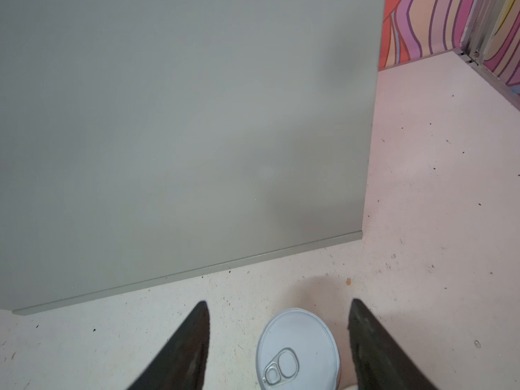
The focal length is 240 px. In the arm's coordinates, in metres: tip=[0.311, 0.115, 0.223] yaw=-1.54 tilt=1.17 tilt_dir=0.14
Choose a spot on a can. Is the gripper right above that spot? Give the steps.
Can: at (298, 348)
Going straight down, the gripper lands at: (316, 351)
Offset right in the image: about -0.016 m
Offset up in the image: about 0.002 m
Image right, in the arm's axes = (cos(yaw), sin(yaw)) = (cos(-1.54), sin(-1.54)) = (0.031, -1.000)
Image up, in the arm's axes = (-sin(yaw), cos(yaw)) = (1.000, 0.031)
Move = offset right * image right + offset up * image up = -0.016 * (0.031, -1.000) + 0.002 * (1.000, 0.031) = (0.002, 0.016) m
Goal = tip + move = (0.311, 0.115) + (0.002, 0.016) = (0.313, 0.131) m
Length of the move = sqrt(0.002^2 + 0.016^2) = 0.016 m
Lined up (within 0.02 m)? 0.016 < 0.02, so yes
